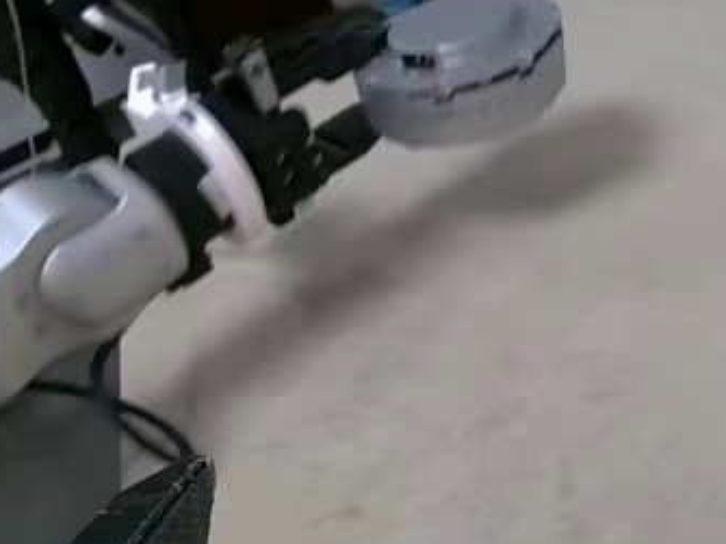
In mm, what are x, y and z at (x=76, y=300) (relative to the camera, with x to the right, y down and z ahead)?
(-103, 11, 315)

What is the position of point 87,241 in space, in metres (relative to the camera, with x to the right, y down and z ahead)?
(-0.100, -0.010, 0.318)

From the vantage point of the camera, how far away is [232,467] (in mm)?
351

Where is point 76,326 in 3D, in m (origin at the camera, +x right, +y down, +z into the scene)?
(-0.106, 0.021, 0.323)

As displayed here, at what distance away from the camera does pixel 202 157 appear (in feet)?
1.15

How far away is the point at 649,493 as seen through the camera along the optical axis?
0.849 feet

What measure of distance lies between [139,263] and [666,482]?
20.5 centimetres

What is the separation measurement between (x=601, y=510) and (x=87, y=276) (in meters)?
0.20

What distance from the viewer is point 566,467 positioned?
281mm

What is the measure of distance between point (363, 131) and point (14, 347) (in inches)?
7.03

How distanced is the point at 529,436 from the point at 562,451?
0.050 ft

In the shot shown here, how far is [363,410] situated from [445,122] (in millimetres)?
123

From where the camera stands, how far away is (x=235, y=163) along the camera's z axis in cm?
35.0

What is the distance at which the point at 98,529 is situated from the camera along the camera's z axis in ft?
0.27

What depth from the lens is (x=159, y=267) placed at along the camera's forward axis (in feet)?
1.11

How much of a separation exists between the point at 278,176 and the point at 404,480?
0.456ft

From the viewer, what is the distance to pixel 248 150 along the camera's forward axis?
355mm

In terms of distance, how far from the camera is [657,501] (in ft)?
0.84
